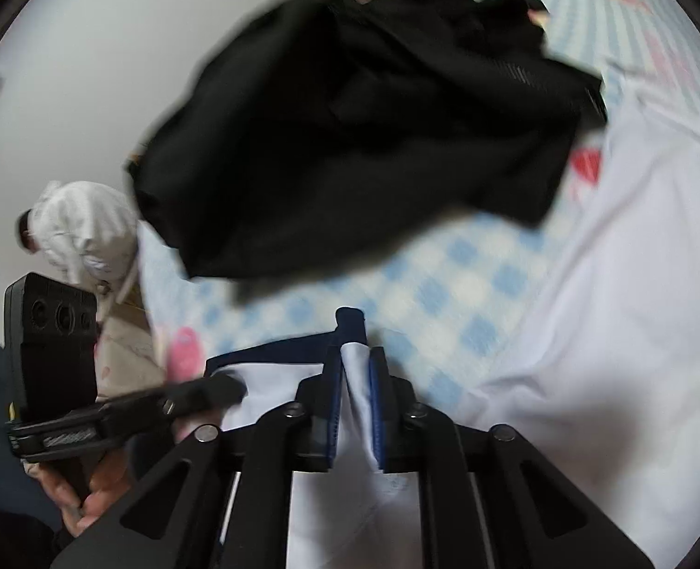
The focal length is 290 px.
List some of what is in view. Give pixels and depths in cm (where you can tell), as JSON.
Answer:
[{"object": "white shirt", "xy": [609, 313]}, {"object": "checked bedsheet", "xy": [446, 281], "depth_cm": 14.2}, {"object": "black garment", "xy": [354, 133], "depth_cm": 15.8}]

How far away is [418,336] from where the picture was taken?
135 mm

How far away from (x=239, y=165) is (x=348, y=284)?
0.097 metres

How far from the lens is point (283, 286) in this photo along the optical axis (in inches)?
7.35

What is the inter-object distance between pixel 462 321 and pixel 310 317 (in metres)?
0.086

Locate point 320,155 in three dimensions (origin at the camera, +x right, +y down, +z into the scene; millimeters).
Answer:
(-18, -80, 164)

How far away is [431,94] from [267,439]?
0.580 feet

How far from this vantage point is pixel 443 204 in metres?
0.153

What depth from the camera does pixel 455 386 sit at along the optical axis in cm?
11.5

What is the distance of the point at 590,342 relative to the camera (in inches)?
3.62

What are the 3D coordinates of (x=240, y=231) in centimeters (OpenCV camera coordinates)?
(-6.9, -3.3, 16.9)

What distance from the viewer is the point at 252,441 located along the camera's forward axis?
0.066 metres

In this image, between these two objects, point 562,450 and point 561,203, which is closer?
point 562,450

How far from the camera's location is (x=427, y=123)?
0.472 feet

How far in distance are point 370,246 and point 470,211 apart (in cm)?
6.3

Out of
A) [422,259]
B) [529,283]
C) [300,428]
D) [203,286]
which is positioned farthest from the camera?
[203,286]

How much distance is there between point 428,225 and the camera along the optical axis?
162 millimetres

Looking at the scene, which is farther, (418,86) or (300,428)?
(418,86)
